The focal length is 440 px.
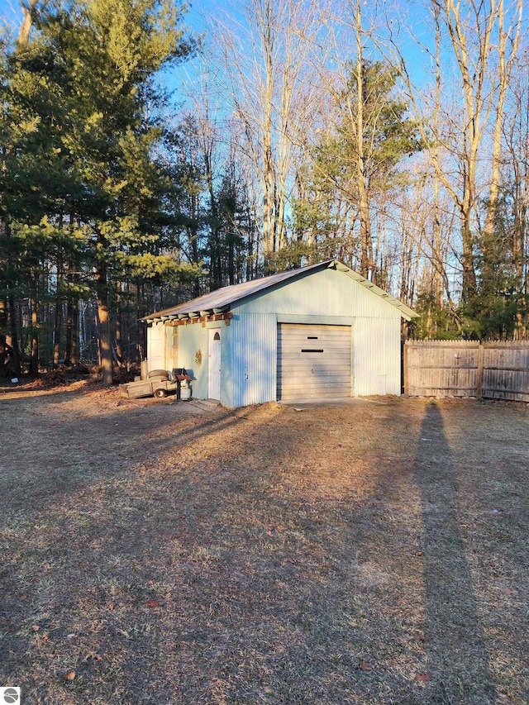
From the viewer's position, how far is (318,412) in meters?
11.3

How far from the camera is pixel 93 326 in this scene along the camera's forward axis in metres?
35.4

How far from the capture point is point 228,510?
15.4 ft

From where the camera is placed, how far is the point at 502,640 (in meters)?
2.63

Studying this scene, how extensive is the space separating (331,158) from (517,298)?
10.3 metres

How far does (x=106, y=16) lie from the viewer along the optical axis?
14312 millimetres

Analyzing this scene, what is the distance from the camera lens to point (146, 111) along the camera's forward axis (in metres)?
17.6

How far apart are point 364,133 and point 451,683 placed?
2109 cm

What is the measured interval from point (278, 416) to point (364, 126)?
1512 centimetres

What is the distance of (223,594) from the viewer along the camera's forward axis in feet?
10.2

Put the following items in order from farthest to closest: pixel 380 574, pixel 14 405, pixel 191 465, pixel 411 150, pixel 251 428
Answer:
pixel 411 150 → pixel 14 405 → pixel 251 428 → pixel 191 465 → pixel 380 574

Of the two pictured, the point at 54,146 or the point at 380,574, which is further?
the point at 54,146

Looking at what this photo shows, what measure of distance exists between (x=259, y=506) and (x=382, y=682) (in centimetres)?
261

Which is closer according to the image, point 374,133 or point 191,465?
point 191,465

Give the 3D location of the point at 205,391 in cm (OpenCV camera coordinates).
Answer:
(-180, 118, 1336)

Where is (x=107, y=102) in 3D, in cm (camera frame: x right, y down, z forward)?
(-531, -842, 1480)

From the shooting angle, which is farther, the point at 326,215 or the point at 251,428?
the point at 326,215

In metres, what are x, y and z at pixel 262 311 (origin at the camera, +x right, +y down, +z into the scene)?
(-0.06, -1.14, 12.09)

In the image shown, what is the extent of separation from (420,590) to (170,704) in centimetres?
190

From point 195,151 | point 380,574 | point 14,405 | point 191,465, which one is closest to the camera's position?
point 380,574

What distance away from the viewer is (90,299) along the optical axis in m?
18.0

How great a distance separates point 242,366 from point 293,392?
199 centimetres

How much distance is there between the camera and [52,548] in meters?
3.78
